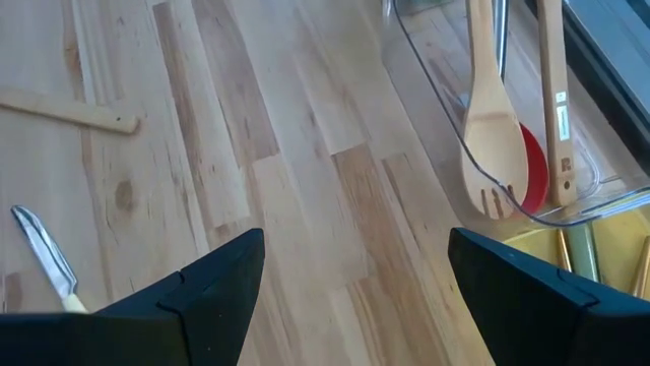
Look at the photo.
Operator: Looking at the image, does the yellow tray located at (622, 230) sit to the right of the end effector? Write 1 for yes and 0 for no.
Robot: 1
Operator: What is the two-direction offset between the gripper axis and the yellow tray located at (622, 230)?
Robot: It's 9.8in to the right and 3.3in down.
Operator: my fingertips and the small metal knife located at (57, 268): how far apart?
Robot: roughly 12.4in
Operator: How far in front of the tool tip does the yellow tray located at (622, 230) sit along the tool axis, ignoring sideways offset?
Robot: Close to 6.4in.
